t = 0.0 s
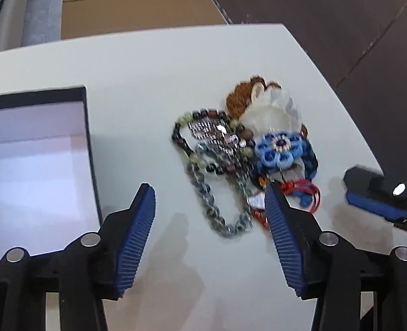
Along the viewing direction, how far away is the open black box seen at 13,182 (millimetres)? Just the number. 166
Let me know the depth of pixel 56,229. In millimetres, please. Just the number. 166
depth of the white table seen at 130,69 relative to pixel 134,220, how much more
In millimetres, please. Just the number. 144
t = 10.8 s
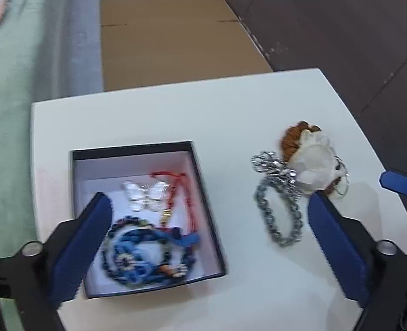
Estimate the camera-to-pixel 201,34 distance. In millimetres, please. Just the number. 1090
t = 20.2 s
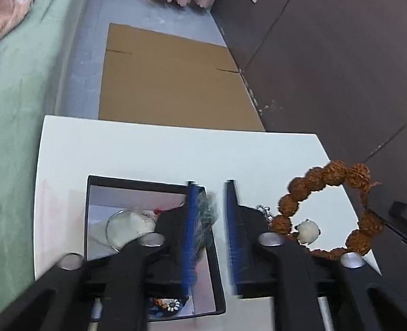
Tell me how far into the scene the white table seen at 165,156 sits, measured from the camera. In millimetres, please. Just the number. 323
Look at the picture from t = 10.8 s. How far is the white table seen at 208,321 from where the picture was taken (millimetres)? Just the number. 218
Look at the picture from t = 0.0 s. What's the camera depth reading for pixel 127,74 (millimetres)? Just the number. 238
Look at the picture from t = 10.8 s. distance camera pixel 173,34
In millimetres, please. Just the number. 1047
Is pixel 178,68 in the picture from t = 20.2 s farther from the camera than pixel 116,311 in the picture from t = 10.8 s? Yes
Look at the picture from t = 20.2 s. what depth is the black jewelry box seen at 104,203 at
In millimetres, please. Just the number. 247
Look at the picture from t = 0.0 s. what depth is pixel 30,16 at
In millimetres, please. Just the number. 761
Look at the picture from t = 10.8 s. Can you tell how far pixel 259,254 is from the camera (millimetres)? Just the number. 259
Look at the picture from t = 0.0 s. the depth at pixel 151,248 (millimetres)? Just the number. 184
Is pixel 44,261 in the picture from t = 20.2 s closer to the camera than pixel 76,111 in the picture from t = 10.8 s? Yes
